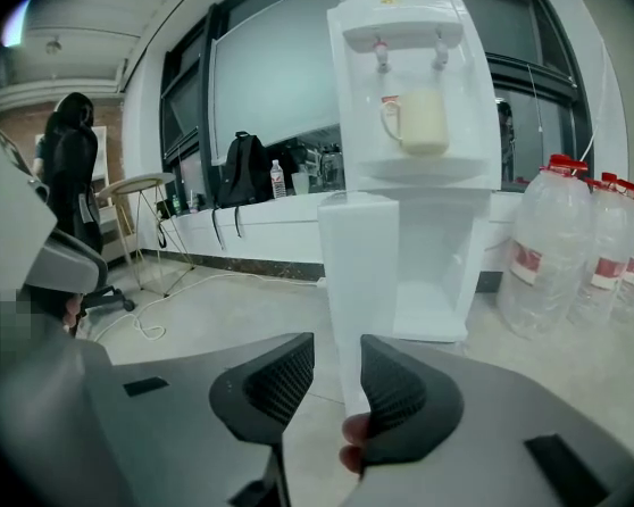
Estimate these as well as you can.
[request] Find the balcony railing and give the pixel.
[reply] Not in the image.
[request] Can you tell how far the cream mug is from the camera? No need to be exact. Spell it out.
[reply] Eighteen centimetres.
